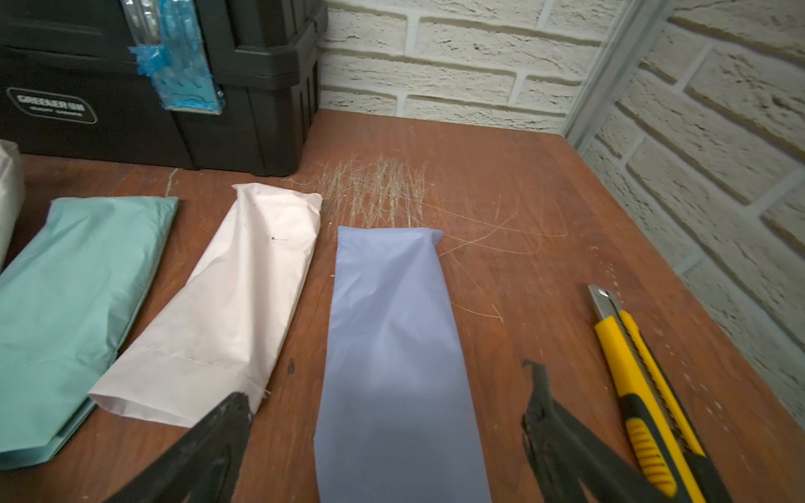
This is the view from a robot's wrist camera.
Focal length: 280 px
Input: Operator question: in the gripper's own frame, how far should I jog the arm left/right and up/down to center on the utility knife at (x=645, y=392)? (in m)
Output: right 0.158 metres, down 0.066 metres
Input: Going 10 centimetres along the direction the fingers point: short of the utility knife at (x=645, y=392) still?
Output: no
